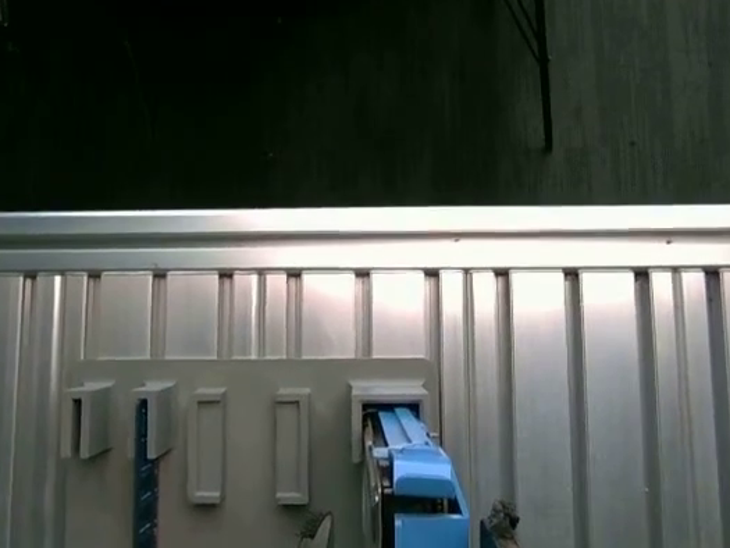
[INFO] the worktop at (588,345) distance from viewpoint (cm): 32
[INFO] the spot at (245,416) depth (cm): 30
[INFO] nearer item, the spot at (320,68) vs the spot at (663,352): spot at (663,352)
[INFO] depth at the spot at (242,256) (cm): 31
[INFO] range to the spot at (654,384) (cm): 32
